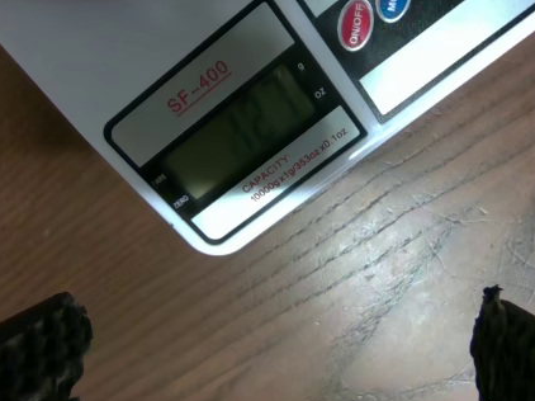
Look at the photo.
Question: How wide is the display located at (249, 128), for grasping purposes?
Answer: Width-wise, the display located at (249, 128) comes in at 2.0 cm.

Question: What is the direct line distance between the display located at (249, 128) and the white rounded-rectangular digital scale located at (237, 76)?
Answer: The display located at (249, 128) and the white rounded-rectangular digital scale located at (237, 76) sit about 1.7 cm from each other.

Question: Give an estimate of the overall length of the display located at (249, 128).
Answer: The object referred to as the display located at (249, 128) is roughly 5.1 cm long.

